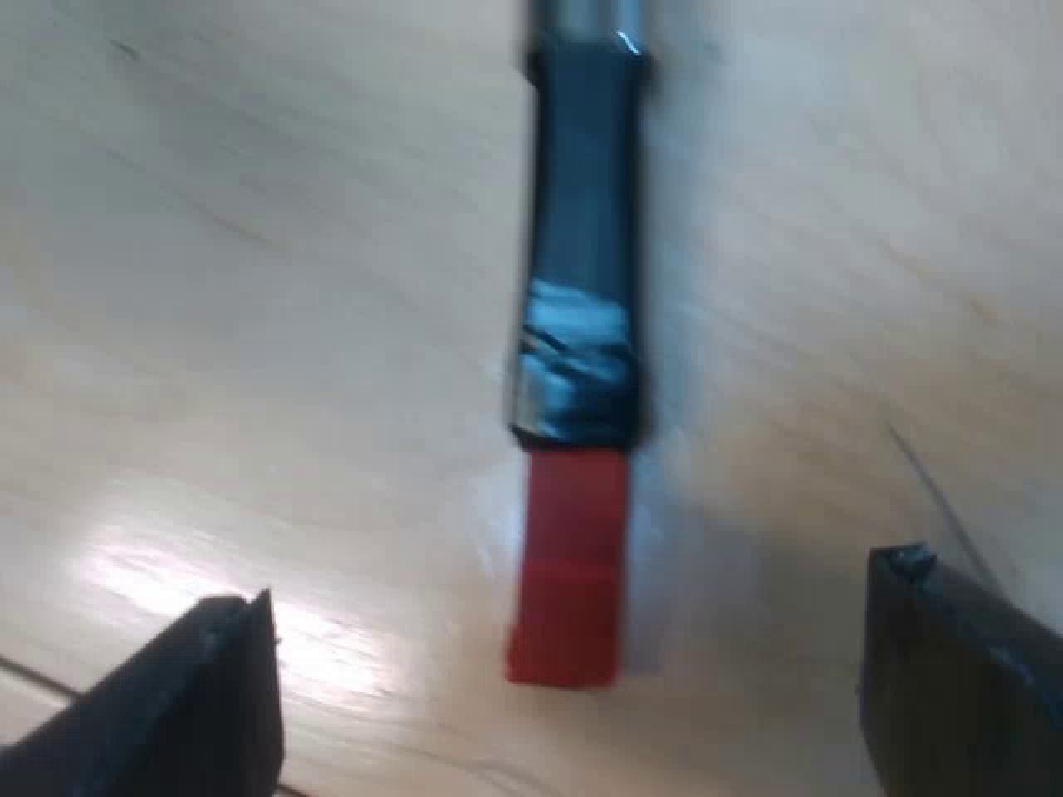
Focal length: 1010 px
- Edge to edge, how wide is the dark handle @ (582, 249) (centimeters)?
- Close to 1.9 cm.
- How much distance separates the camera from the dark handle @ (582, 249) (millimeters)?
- 184 mm, roughly.
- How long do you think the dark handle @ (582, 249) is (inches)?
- It's 2.8 in long.
